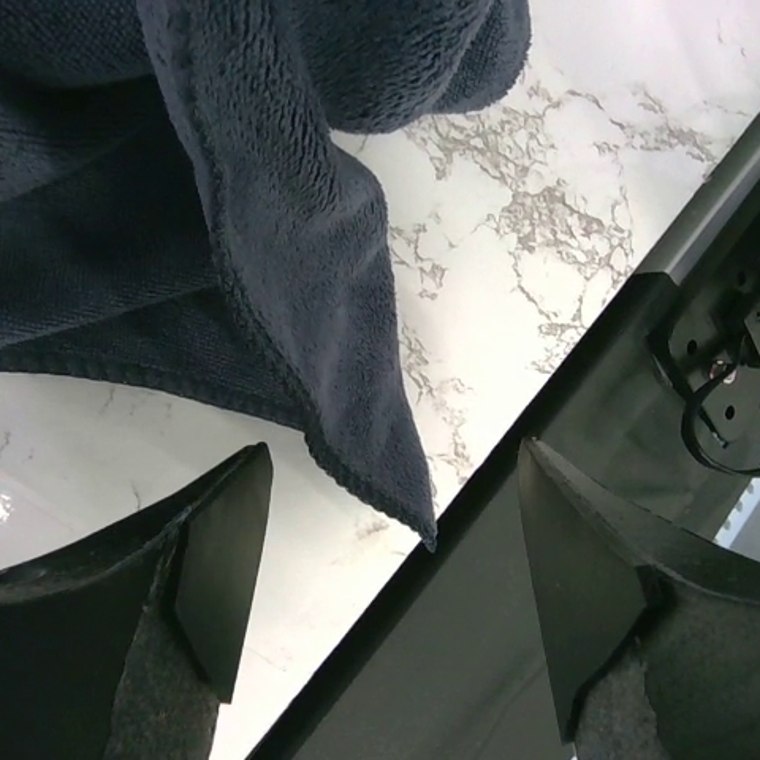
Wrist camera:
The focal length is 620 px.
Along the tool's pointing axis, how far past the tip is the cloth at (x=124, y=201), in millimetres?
48 mm
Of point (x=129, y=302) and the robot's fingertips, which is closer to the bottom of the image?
the robot's fingertips
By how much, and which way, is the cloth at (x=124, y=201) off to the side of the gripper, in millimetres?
64 mm left
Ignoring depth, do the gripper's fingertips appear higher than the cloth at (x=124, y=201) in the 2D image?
no
